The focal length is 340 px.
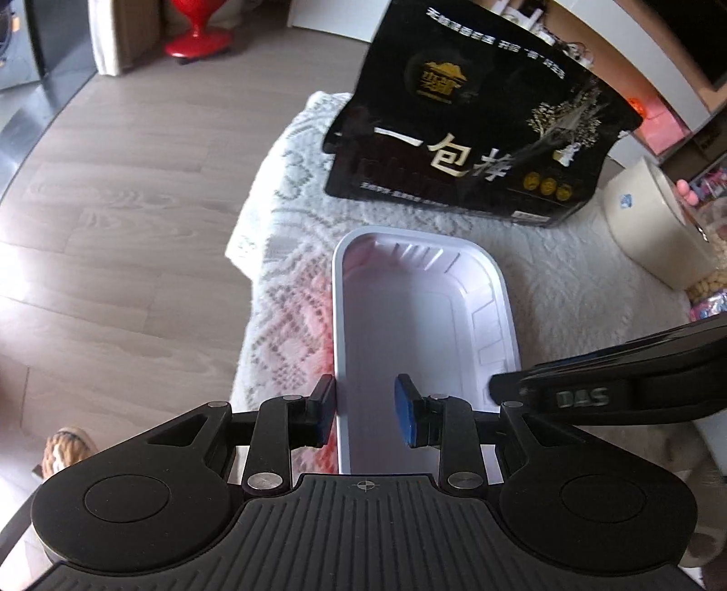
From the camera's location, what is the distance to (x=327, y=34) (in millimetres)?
1065

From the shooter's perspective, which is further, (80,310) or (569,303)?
(80,310)

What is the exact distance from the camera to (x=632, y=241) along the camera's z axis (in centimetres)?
33.6

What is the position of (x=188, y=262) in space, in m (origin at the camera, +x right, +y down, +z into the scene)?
(-0.341, -0.074, 0.592)

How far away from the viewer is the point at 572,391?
95 millimetres

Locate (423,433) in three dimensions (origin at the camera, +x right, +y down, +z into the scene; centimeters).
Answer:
(1.9, 4.3, 10.4)

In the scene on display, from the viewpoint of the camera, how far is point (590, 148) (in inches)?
8.76

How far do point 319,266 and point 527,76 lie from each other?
0.181 meters

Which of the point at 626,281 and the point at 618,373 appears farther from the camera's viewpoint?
the point at 626,281

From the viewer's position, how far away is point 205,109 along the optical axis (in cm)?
74.5

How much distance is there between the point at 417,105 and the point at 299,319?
0.148 meters

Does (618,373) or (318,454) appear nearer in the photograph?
(618,373)

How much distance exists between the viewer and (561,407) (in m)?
0.100

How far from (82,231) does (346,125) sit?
703 millimetres

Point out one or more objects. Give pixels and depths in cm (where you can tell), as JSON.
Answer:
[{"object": "cream cylindrical container", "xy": [645, 223], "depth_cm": 30.5}, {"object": "white lace tablecloth", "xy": [291, 255]}, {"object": "glossy black printed package", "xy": [473, 127], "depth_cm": 19.0}]

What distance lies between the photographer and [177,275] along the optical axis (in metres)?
0.577

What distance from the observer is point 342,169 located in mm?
216

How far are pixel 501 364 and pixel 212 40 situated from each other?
4.147 feet
